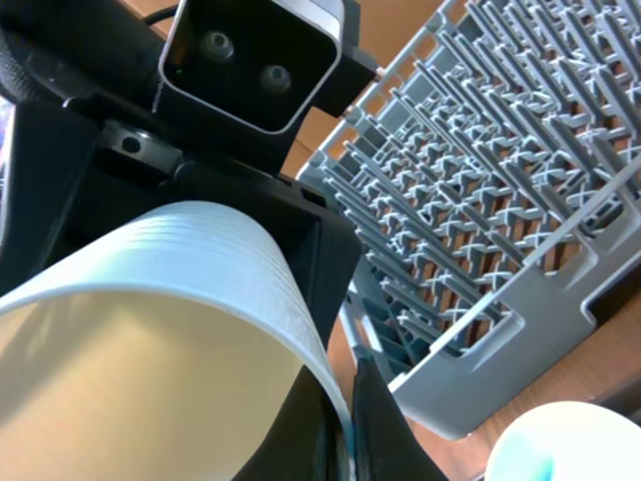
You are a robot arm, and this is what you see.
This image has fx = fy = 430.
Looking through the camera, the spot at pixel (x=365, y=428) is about 64 millimeters away.
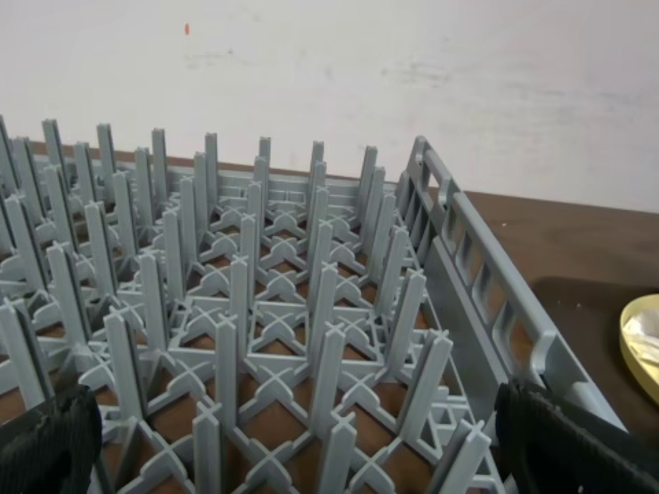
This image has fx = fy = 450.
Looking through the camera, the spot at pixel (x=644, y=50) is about 535 millimeters away.
